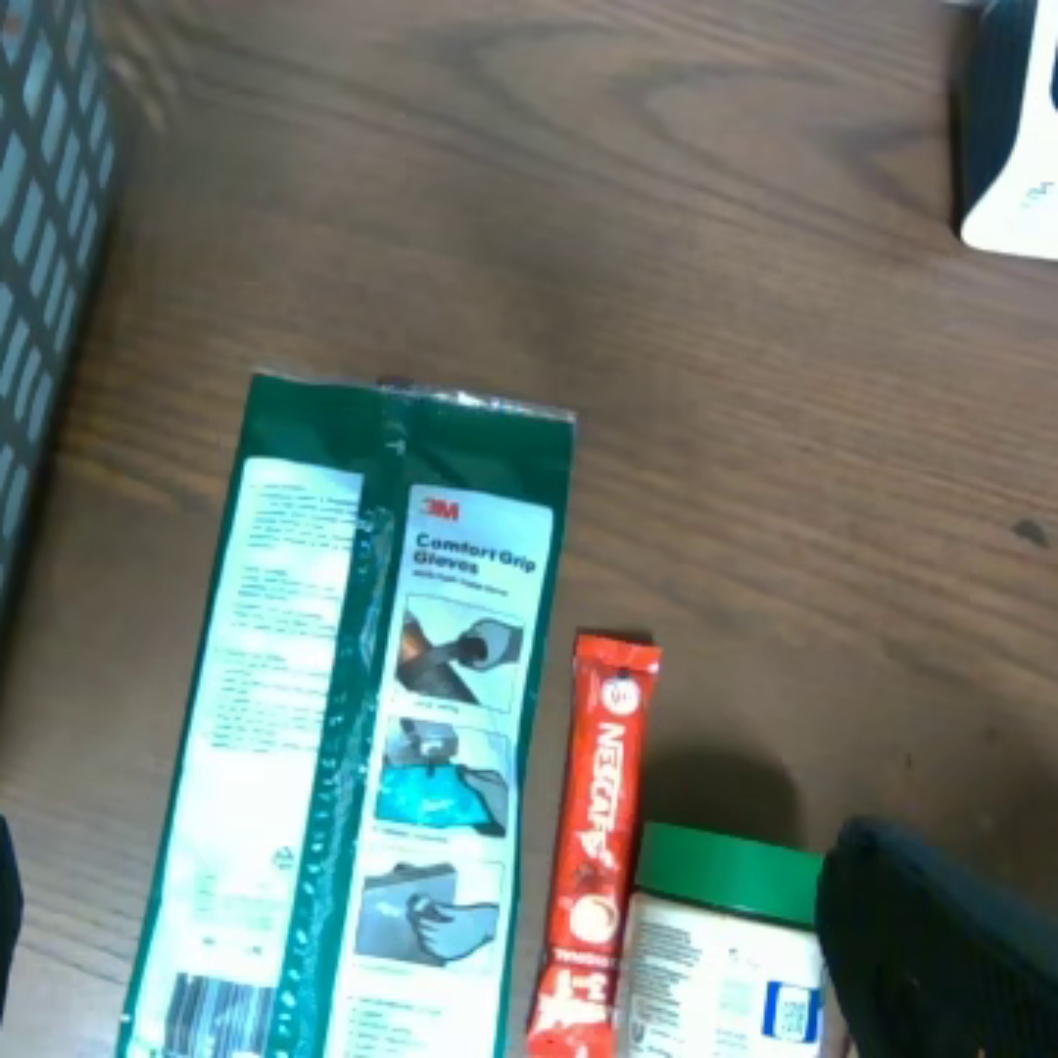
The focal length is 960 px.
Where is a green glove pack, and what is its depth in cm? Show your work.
Position in the image: (330, 915)
Edges: (189, 713), (524, 752)
Size in pixels = sqrt((524 - 189)**2 + (752 - 713)**2) = 337 px
Physical size ~ 12.9 cm
Depth = focal length * physical size / size in pixels = 960 * 12.9 / 337 = 36.7 cm
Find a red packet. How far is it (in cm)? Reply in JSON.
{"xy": [618, 665], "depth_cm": 38.0}
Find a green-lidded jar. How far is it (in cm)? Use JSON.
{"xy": [721, 956], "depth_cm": 30.0}
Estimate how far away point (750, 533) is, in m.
0.405
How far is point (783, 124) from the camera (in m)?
0.460
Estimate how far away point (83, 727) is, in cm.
36.9
